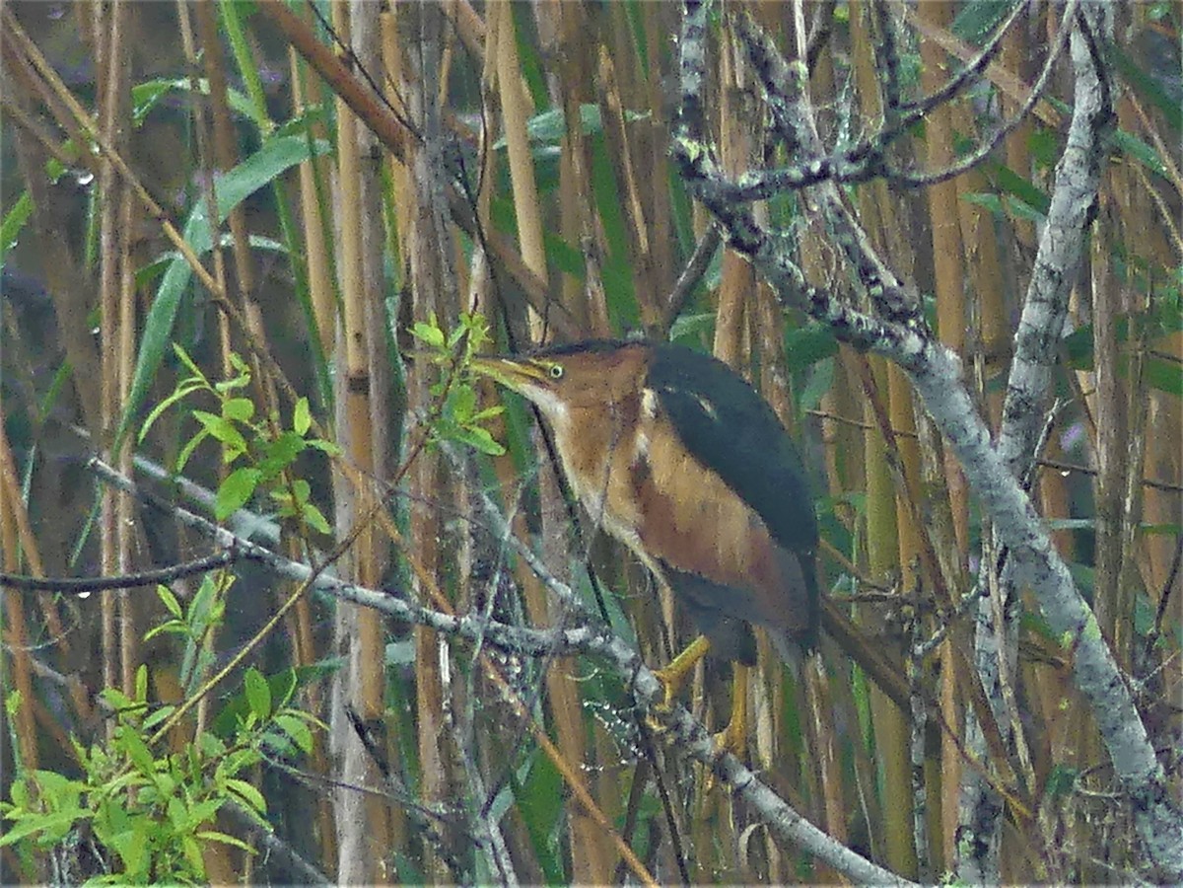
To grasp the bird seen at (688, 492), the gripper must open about 89 mm.
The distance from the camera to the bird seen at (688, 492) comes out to 1056 mm.
